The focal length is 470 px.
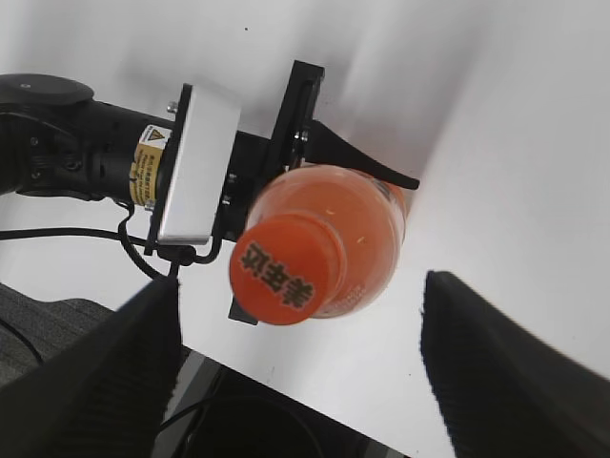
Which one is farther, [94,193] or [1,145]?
[94,193]

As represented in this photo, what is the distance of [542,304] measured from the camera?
0.336 metres

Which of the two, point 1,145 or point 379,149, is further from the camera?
point 379,149

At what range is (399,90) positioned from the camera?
34.4cm

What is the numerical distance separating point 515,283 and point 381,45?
19.8 cm

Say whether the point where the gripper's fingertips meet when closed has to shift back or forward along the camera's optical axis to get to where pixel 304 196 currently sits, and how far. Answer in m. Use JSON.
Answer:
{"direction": "forward", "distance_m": 0.048}

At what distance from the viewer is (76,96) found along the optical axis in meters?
0.282

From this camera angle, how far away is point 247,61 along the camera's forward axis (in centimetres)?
37.0

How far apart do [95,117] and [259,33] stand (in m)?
0.149

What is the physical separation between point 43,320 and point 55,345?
87 millimetres

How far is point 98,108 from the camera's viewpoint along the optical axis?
11.18 inches

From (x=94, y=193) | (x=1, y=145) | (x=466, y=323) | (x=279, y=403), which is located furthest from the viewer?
(x=279, y=403)

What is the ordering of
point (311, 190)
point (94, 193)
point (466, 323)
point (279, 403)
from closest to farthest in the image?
1. point (466, 323)
2. point (311, 190)
3. point (94, 193)
4. point (279, 403)

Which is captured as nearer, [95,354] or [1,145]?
[95,354]

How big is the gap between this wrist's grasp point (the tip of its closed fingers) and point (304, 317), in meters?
0.008

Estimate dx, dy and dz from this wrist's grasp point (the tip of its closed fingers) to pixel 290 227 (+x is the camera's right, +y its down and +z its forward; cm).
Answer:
(-0.4, -2.1, 1.0)

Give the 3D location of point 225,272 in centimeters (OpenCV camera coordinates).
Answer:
(-6.9, 5.0, 39.2)

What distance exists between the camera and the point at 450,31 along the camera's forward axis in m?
0.331

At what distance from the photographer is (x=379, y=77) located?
13.65 inches

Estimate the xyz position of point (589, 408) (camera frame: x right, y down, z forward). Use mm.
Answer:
(39, 27, 65)

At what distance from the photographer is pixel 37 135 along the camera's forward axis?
0.264 meters

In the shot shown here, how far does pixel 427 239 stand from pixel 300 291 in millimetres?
241

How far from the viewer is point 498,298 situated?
343 millimetres

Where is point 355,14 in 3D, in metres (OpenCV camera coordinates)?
(0.036, -0.145, 0.346)

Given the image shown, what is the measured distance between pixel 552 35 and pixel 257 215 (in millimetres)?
259

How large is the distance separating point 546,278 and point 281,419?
1.193 feet

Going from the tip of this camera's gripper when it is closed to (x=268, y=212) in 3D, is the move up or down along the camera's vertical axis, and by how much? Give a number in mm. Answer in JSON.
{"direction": "up", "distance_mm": 25}
